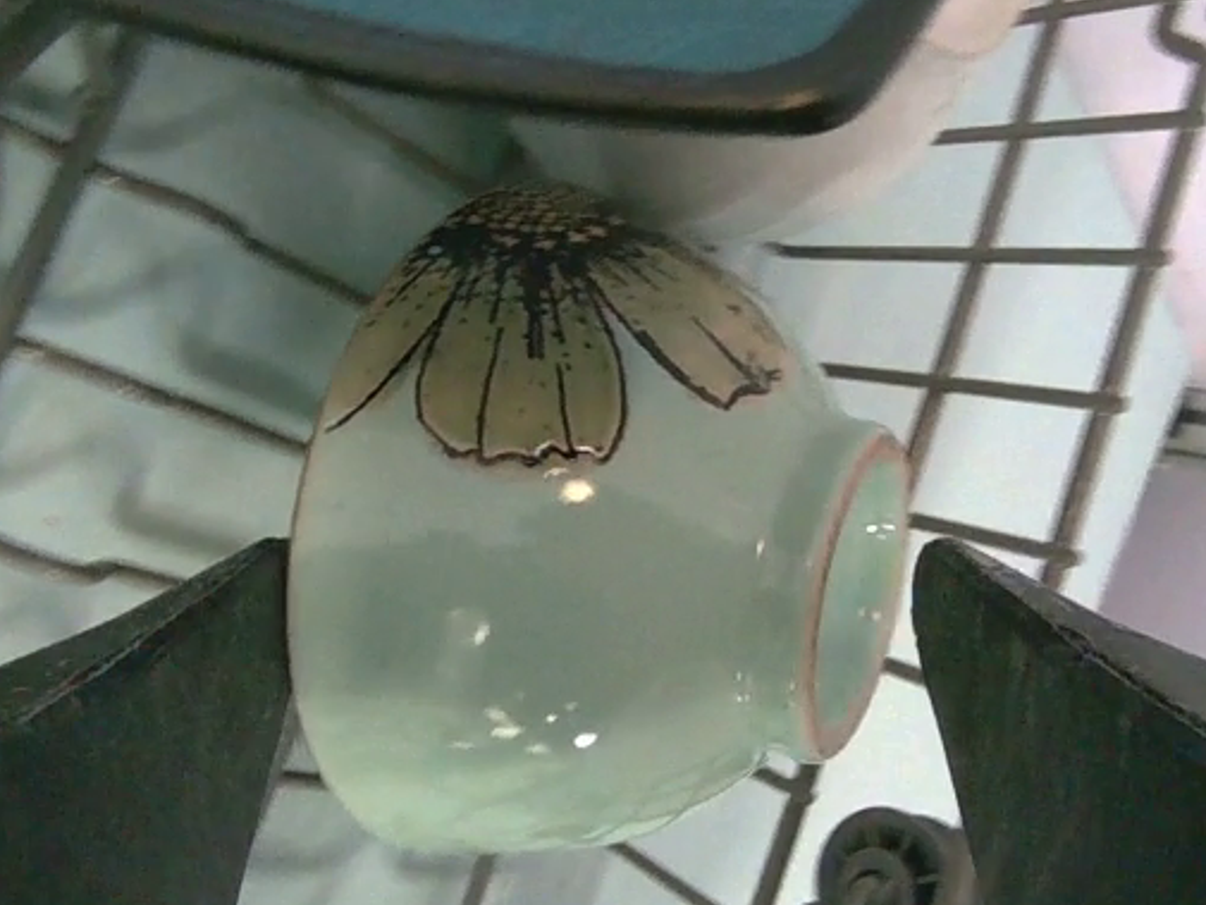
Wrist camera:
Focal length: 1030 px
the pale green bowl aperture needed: 3.1 inches
